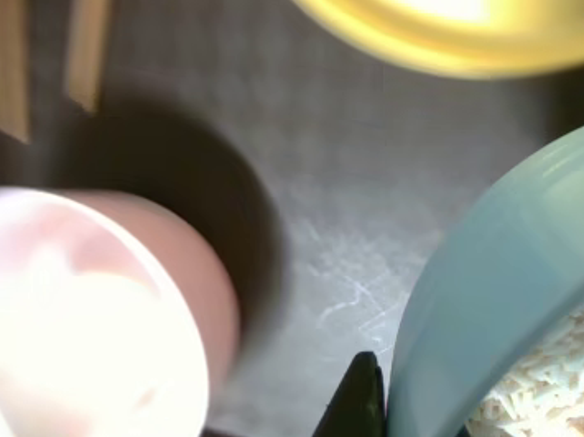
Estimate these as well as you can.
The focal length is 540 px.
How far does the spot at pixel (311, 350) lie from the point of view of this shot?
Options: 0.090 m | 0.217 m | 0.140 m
0.217 m
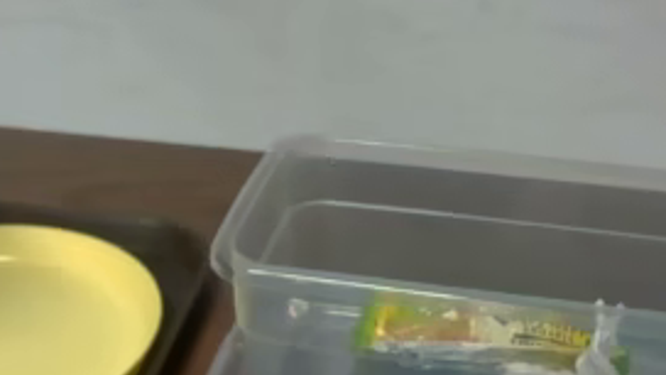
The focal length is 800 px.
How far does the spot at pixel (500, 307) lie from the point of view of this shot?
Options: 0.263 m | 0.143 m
0.263 m
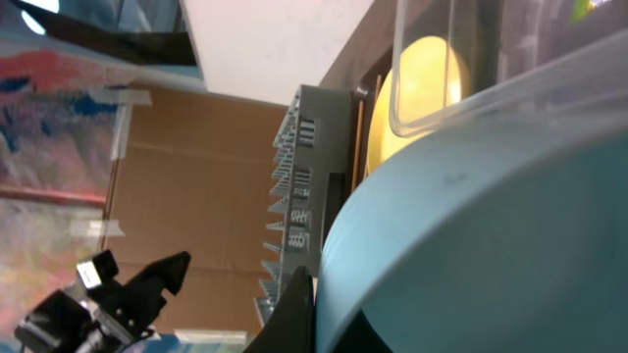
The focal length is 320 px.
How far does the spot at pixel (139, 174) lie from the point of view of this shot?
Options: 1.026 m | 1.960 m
1.026 m
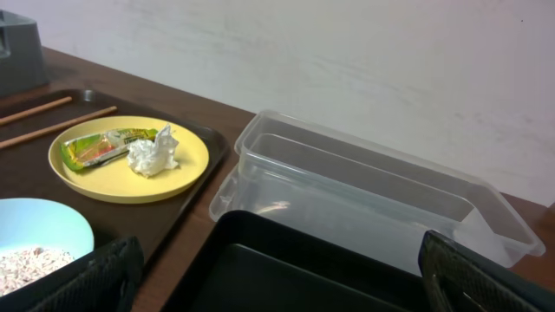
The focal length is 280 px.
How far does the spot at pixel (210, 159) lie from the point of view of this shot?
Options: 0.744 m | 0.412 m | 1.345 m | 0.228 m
0.412 m
